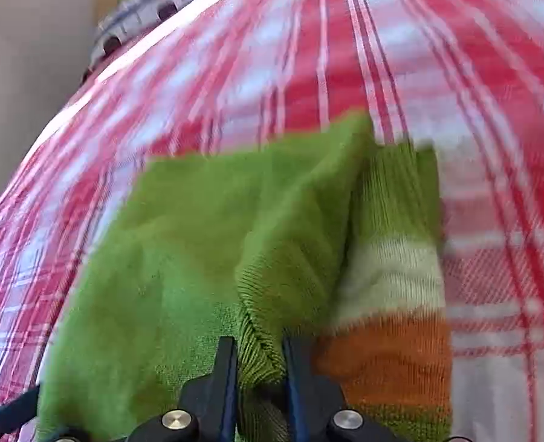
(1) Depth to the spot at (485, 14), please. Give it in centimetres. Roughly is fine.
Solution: About 29 cm.
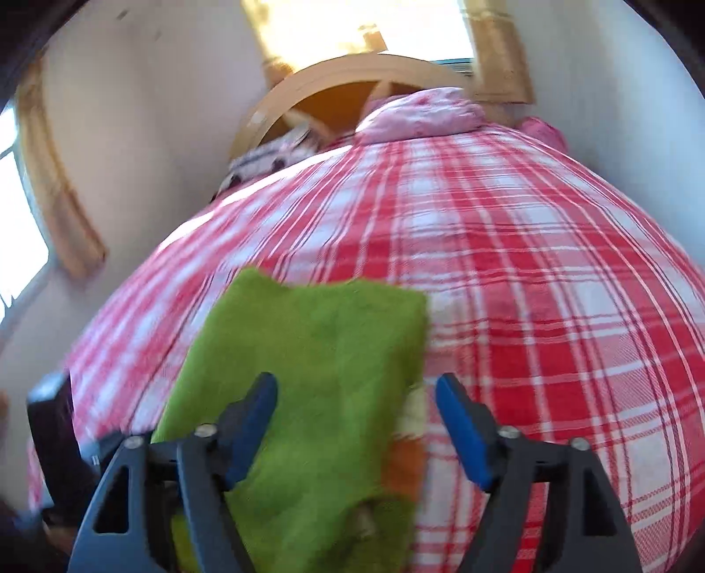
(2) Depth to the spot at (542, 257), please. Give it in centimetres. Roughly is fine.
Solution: About 24 cm.
